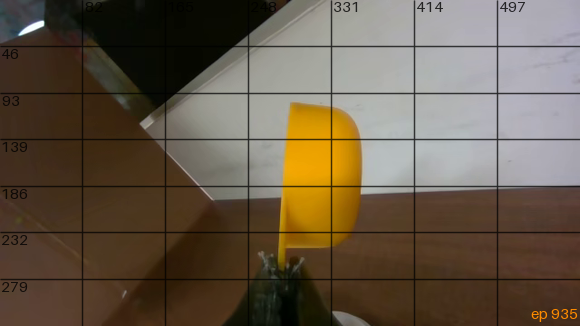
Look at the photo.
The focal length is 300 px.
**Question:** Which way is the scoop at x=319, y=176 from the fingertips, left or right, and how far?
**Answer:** 0.010 meters right

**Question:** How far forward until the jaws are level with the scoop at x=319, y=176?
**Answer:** around 0.012 meters

